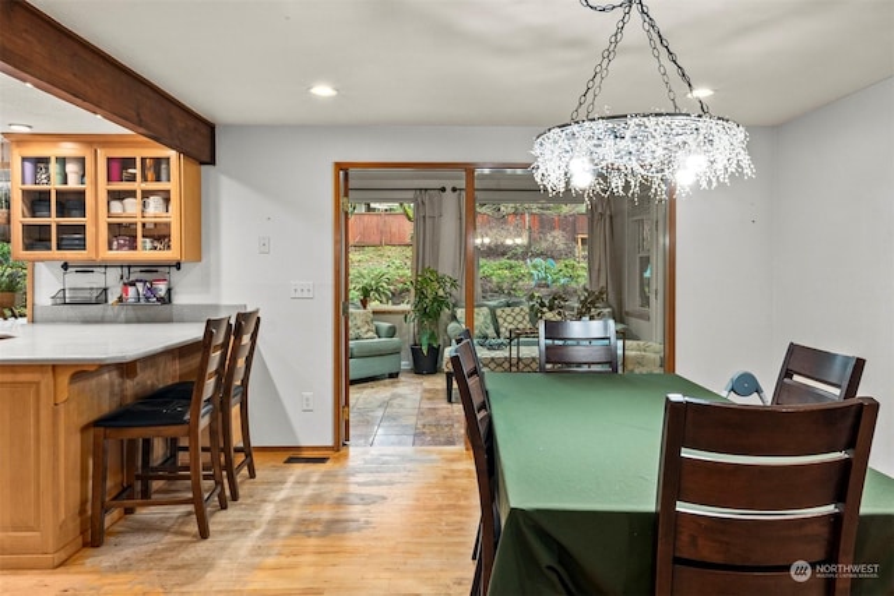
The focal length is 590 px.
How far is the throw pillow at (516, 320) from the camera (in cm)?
518.4
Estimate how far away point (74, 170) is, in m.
3.797
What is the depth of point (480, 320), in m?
4.945
